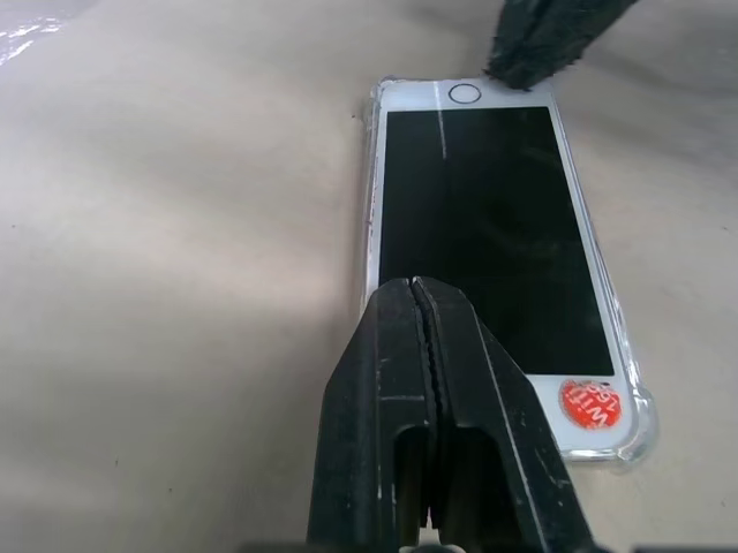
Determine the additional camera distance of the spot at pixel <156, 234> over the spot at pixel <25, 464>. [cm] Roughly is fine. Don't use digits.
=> Three centimetres.
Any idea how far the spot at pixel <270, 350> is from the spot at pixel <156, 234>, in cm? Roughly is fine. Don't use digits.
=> Five centimetres.
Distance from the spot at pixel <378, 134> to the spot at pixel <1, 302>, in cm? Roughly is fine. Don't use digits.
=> Eleven centimetres.
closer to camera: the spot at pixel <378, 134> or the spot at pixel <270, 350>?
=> The spot at pixel <270, 350>.
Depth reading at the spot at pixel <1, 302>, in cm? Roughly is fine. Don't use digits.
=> Ten centimetres.
